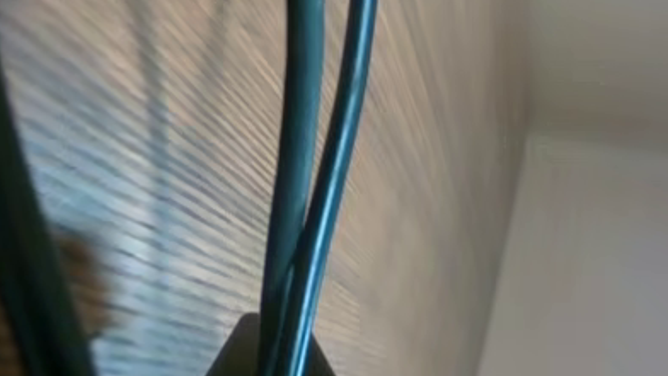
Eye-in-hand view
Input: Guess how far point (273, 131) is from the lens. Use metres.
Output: 0.136 metres
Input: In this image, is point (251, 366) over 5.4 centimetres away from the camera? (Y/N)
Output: Y
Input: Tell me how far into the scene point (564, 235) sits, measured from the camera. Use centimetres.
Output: 77.9 centimetres
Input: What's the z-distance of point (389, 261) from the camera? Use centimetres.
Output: 25.2 centimetres
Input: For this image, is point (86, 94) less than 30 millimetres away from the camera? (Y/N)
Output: N
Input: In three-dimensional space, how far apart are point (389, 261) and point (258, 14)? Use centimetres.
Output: 15.6 centimetres
